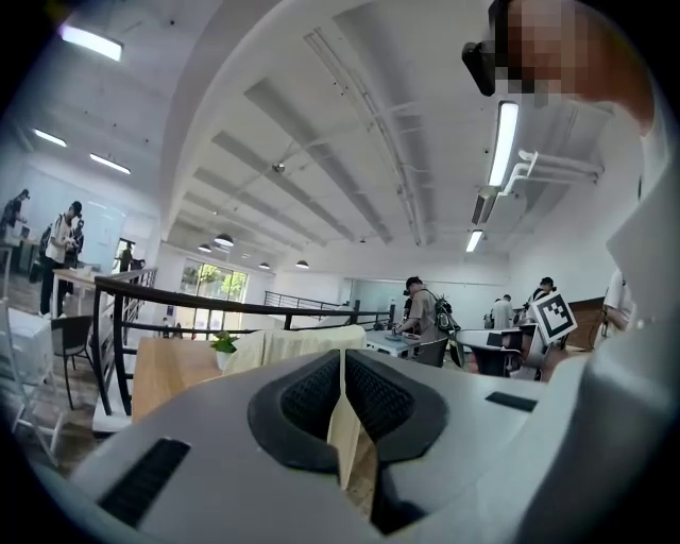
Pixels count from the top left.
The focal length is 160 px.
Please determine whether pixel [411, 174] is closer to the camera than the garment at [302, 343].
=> no
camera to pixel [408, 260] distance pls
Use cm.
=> 559.9 centimeters
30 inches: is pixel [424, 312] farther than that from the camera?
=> yes
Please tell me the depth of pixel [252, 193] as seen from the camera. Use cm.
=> 415.9 centimeters
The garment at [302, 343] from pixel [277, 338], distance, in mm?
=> 46 millimeters
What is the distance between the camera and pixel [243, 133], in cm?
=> 216.9 centimeters
